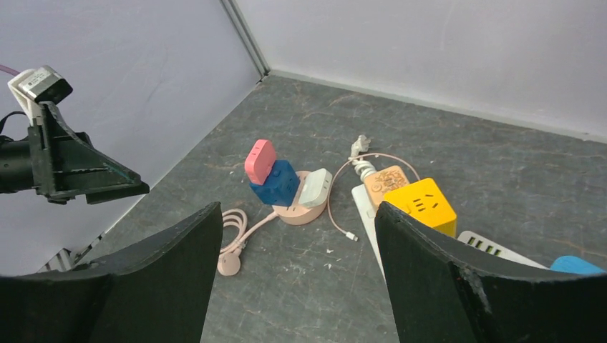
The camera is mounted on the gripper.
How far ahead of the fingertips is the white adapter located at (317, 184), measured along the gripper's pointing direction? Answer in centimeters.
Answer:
23 centimeters.
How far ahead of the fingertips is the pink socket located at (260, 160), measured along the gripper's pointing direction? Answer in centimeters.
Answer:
24 centimeters.
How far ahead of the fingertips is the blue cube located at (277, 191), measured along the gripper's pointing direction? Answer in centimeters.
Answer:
22 centimeters.
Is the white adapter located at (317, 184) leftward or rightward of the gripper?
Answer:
Right.
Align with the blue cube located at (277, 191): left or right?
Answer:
Left.
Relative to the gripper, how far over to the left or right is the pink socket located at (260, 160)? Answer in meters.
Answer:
Left 0.06 meters.
